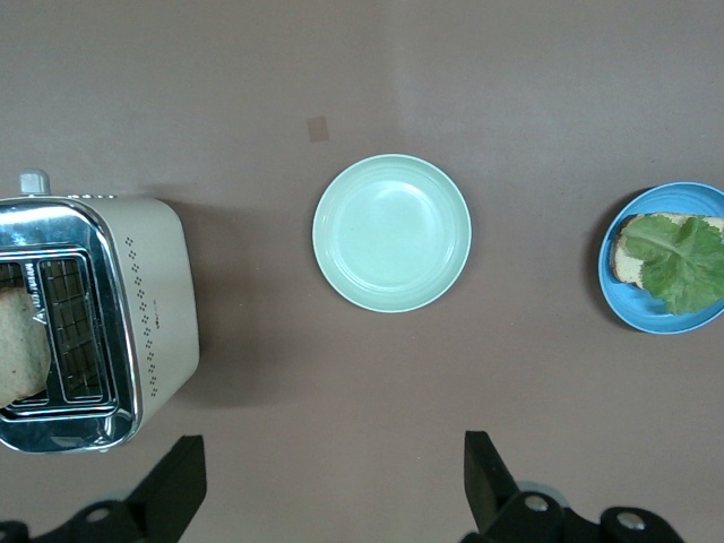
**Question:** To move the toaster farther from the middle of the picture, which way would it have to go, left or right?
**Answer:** Left

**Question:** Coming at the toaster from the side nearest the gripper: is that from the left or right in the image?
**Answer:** Right

